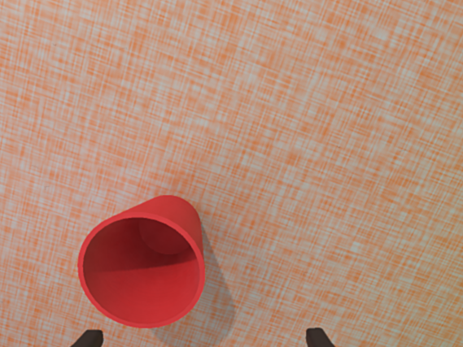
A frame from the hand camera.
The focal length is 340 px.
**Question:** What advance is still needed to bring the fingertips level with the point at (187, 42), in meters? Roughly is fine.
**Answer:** 0.14 meters.

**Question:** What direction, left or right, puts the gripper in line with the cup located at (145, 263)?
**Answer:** Left.

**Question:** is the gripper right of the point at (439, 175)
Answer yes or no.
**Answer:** No.

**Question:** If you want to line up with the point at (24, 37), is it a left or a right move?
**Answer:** Left.

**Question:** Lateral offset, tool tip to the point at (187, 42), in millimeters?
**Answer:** 20 millimeters left.

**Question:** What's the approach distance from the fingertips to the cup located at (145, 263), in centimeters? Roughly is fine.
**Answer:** 12 centimeters.

